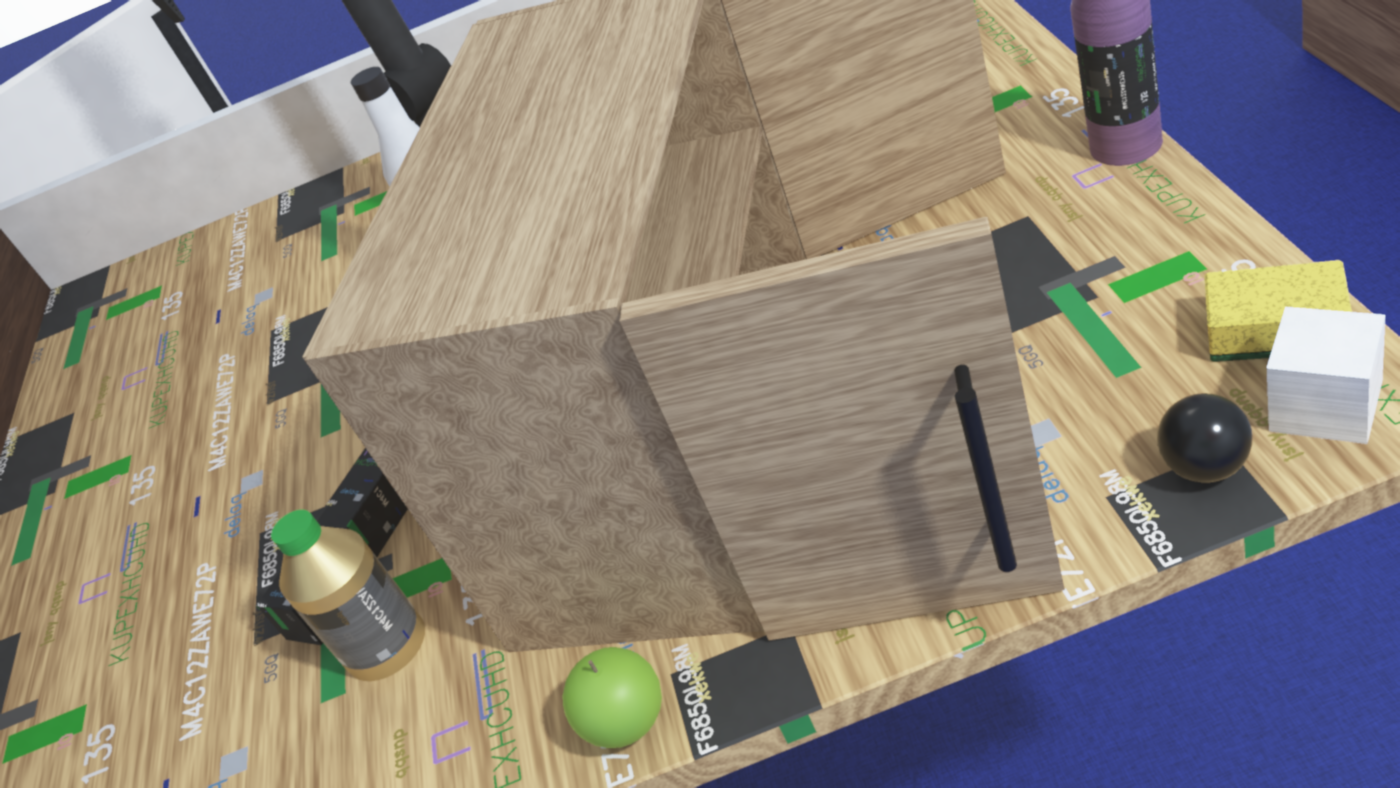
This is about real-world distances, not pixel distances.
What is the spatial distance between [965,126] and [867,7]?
0.149 m

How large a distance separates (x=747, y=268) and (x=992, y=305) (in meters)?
0.502

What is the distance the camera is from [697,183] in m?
1.000

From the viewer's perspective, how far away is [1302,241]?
2021 millimetres

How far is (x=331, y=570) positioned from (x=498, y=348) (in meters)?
0.262

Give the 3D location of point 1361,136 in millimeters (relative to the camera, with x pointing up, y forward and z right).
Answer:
(432, 2155, 1109)

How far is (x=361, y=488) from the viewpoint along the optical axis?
102.3cm

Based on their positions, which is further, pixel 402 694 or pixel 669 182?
pixel 669 182

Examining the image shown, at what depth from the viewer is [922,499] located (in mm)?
747

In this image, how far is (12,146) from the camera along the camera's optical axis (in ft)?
6.160

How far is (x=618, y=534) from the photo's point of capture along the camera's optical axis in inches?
31.55

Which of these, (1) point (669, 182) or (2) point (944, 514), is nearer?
(2) point (944, 514)

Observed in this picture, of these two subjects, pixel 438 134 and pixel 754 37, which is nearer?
pixel 438 134

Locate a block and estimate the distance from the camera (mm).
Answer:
(1325, 374), 786 mm

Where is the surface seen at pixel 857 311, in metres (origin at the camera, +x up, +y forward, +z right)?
(0.042, 0.654, 0.080)

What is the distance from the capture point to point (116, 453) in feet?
4.126

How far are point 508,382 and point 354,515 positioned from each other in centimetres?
34.1

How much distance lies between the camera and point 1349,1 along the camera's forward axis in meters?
2.175

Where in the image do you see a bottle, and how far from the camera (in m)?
(347,597), 0.878 m
